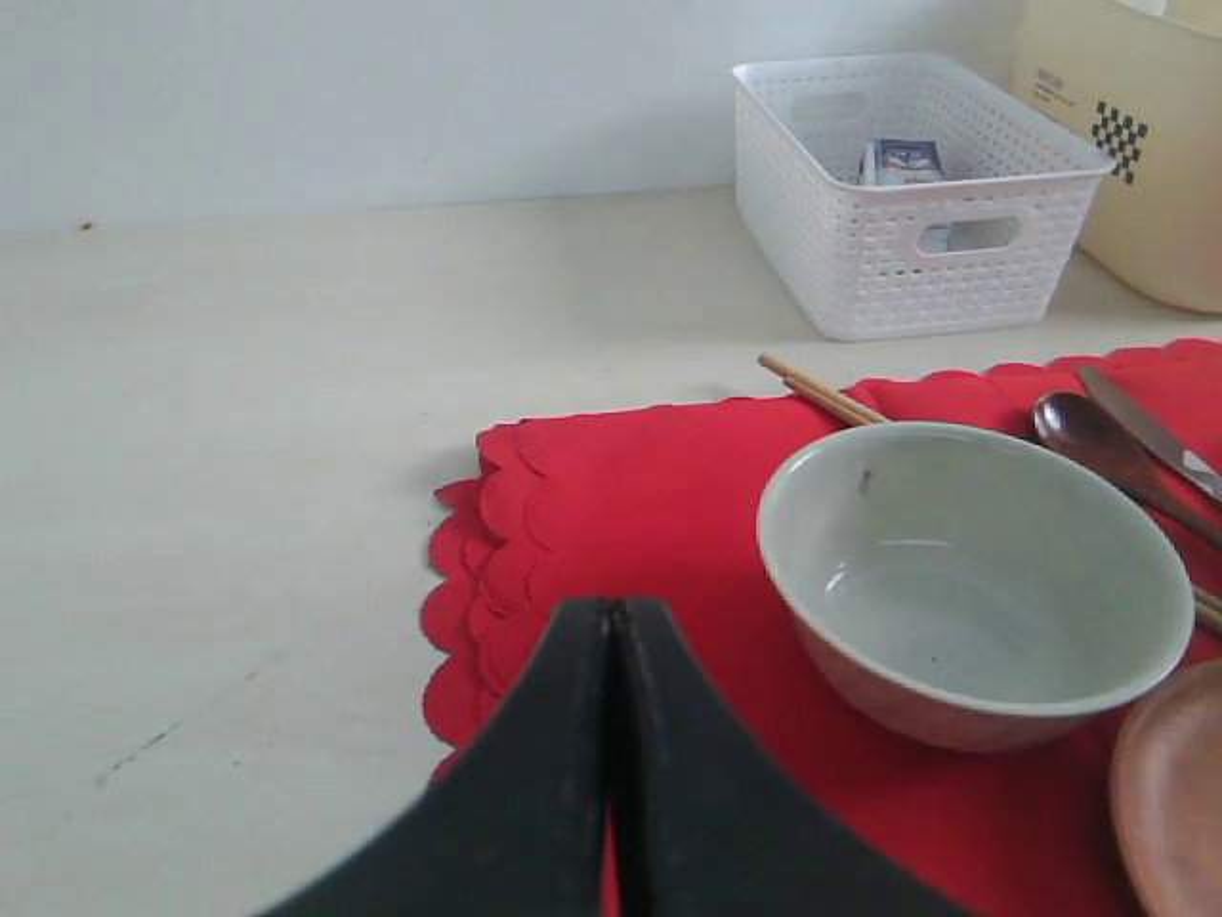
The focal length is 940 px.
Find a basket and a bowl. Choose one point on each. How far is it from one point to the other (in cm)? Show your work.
Basket: pixel (842, 243), depth ≈ 46.6 cm
Bowl: pixel (978, 591), depth ≈ 34.8 cm
Difference in the image plane ≈ 15.1 cm
Depth difference = 46.6 - 34.8 = 11.8 cm
Straight-line distance = √(difference in the image plane² + depth difference²) = √(15.1² + 11.8²) = 19.2 cm
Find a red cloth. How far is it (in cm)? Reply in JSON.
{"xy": [634, 501], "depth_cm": 39.0}
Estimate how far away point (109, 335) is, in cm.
52.3
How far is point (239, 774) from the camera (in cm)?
30.0
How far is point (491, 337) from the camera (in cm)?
51.5
